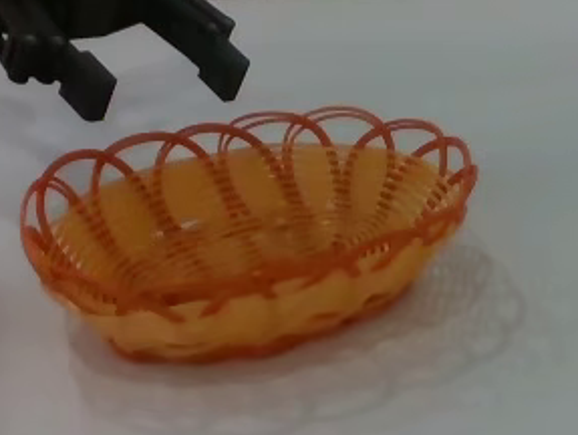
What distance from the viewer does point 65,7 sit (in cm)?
49.0

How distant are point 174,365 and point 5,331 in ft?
0.233

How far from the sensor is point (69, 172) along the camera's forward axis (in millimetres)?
593

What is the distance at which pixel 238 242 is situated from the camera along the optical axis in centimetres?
51.3

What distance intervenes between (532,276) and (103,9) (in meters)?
0.204

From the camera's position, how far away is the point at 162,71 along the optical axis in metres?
0.743

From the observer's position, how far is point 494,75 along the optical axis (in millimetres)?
724

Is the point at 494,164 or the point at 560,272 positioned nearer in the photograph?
the point at 560,272

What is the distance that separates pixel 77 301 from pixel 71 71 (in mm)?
99

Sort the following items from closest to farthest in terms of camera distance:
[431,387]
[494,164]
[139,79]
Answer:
[431,387] < [494,164] < [139,79]

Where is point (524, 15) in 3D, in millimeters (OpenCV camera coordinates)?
(163, -140, 840)

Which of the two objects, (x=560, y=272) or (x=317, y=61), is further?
(x=317, y=61)

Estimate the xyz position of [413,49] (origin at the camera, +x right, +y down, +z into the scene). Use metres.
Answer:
(0.079, -0.107, 0.772)

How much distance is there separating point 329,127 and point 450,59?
0.142 metres

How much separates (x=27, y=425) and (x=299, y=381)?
92 millimetres

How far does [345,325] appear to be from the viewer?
461mm

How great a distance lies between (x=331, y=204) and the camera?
1.702ft

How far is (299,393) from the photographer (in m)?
0.421

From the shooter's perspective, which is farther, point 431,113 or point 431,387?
point 431,113

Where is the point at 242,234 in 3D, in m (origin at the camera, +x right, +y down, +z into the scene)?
(-0.020, 0.007, 0.517)

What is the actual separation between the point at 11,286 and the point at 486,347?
192mm

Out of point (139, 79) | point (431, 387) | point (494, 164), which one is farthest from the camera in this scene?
point (139, 79)

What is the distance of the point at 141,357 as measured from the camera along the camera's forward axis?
445 mm
